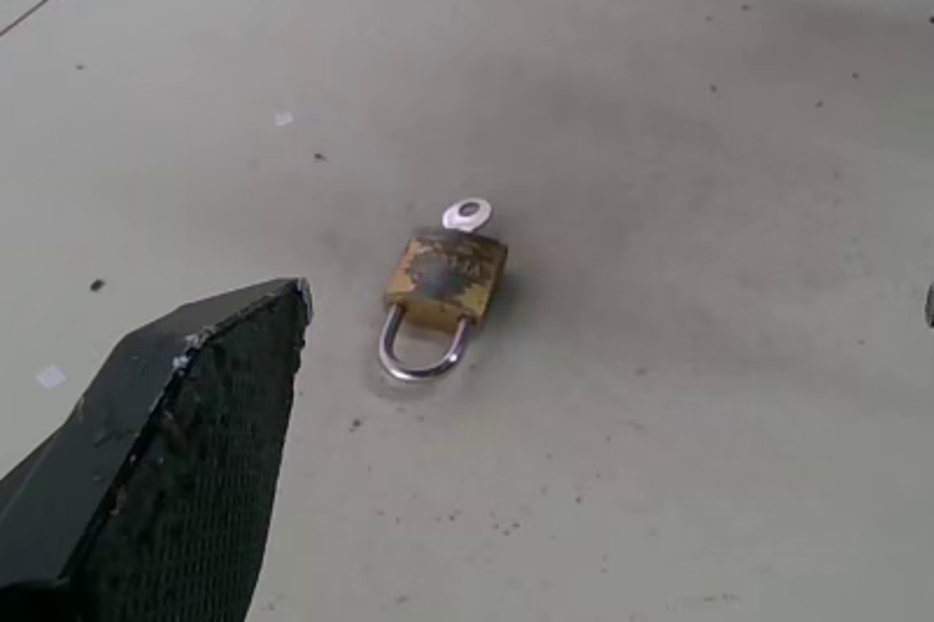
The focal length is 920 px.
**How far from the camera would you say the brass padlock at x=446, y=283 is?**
206mm.

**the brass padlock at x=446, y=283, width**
23mm.

